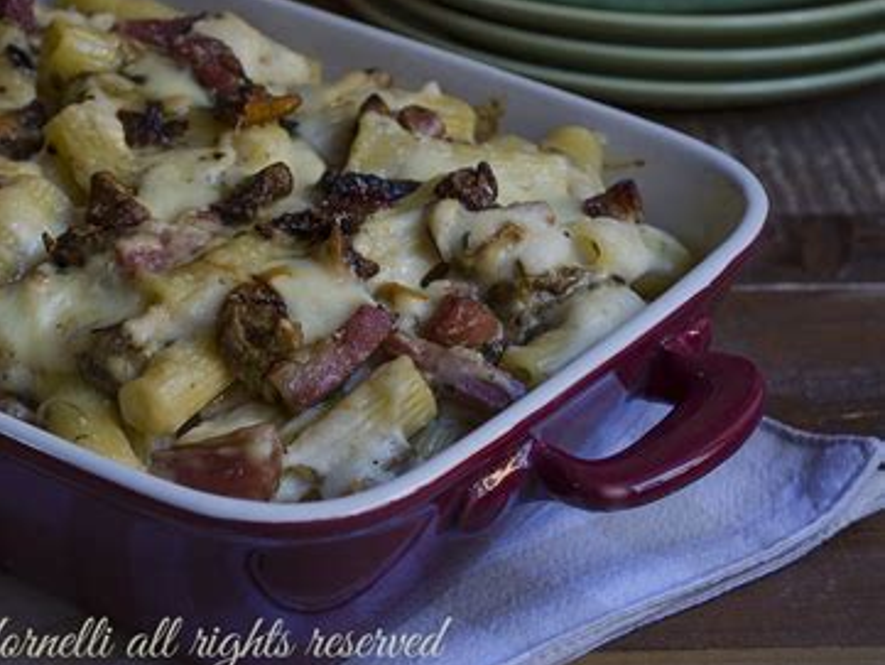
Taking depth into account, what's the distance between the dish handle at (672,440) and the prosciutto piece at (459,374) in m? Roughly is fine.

0.05 meters or so.

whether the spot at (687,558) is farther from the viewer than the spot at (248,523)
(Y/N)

Y

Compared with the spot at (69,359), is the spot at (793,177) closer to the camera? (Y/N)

N

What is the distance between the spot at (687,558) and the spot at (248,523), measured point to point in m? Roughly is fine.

Estimated: 0.13 meters.

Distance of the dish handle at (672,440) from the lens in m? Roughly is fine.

Maybe 0.58 meters.

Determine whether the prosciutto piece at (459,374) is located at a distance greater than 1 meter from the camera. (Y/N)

N

